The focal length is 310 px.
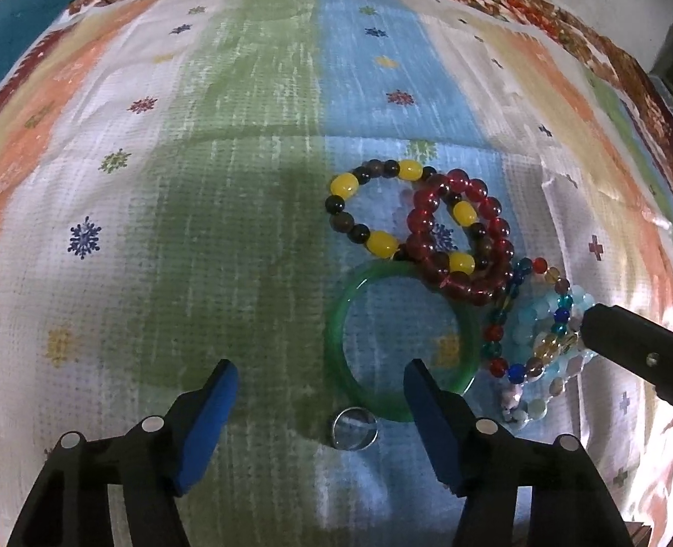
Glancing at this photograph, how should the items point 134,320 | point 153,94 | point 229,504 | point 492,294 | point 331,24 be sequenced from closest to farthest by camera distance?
point 229,504
point 134,320
point 492,294
point 153,94
point 331,24

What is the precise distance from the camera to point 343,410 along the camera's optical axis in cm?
11.7

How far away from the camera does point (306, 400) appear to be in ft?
0.379

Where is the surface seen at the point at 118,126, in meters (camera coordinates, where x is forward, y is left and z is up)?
(0.154, 0.147, 0.104)

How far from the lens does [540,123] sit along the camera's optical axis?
0.216 meters

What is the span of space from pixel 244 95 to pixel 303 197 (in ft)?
0.315

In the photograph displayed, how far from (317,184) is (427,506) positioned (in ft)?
0.544

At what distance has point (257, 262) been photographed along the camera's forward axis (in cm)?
13.6

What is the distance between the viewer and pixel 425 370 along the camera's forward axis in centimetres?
9.9

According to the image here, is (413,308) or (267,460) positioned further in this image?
(413,308)

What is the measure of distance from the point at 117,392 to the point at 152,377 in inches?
0.77

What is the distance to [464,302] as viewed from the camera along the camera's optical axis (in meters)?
0.143

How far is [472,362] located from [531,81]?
1.143ft

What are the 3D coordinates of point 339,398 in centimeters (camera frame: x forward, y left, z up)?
(11.9, -0.2, -5.1)

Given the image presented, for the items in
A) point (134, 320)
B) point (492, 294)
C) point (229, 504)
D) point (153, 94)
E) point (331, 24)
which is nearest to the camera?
point (229, 504)

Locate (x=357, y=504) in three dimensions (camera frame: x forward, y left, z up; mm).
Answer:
(100, -10, -94)

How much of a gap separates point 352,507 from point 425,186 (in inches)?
6.13

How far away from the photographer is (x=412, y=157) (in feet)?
0.553

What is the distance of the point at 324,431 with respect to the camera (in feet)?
0.366

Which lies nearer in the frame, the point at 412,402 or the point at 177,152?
the point at 412,402

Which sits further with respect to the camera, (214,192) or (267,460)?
(214,192)

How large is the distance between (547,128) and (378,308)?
0.251 meters

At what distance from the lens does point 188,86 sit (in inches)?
6.87
